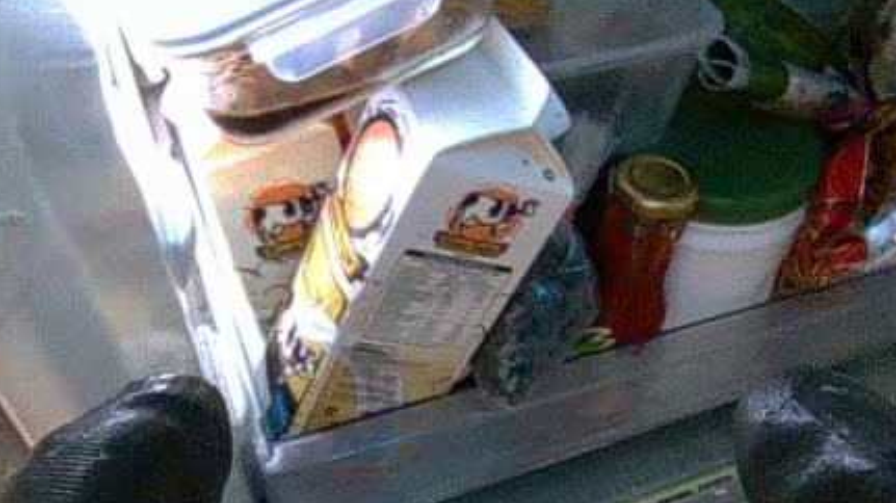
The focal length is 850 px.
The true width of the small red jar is 3.5 cm.
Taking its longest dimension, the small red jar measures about 9.5 cm.
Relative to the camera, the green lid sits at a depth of 41.0 cm.
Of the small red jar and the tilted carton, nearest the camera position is the tilted carton.
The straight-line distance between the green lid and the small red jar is 6.9 cm.
